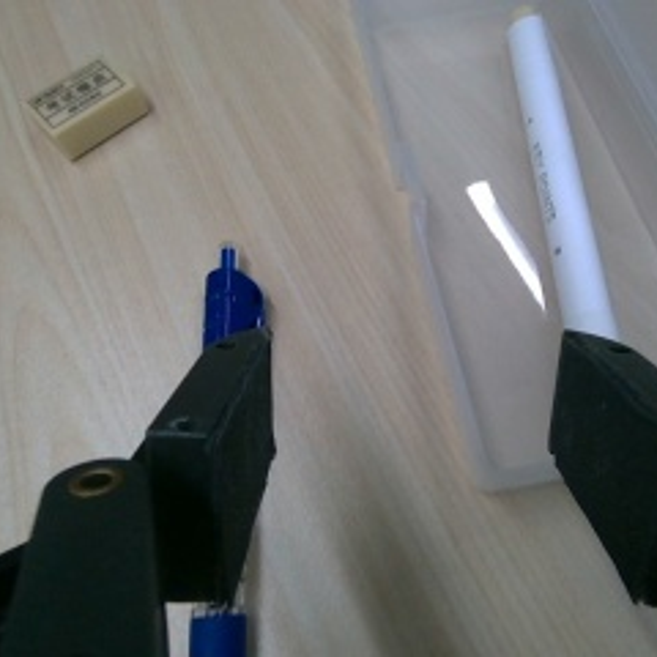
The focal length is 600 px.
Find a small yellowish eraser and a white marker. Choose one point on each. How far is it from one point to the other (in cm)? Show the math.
Small yellowish eraser: at (91, 102), depth ~ 19.1 cm
White marker: at (584, 297), depth ~ 14.9 cm
Gap across the image ~ 15.7 cm
Depth gap = 19.1 - 14.9 = 4.2 cm
Total distance = sqrt(gap across the image**2 + depth gap**2) = sqrt(15.7**2 + 4.2**2) = 16.3 cm
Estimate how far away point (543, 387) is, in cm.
15.3
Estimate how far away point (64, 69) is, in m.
0.218
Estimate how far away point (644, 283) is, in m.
0.164
